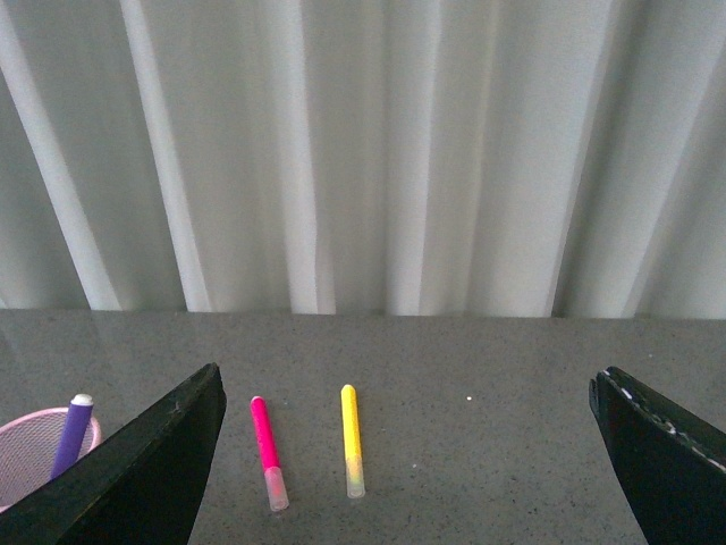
From the viewpoint of this photo, the spot at pixel (24,193) is 24 inches away.
The spot at pixel (380,86) and the spot at pixel (69,327) differ in depth, and the closer of them is the spot at pixel (380,86).
In this image, the depth of the spot at pixel (275,174) is roughly 23 inches.
The z-distance from the camera to the spot at pixel (162,147) is 21 inches.
Straight-line distance, the spot at pixel (380,86) to the spot at pixel (24,193): 20 inches.
